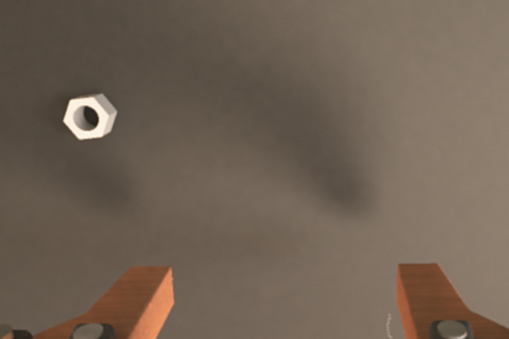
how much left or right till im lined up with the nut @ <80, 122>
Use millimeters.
Left 51 mm
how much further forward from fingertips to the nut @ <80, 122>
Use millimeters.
19 mm
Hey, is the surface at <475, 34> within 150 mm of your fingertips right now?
Yes
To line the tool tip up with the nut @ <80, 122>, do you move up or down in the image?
Up
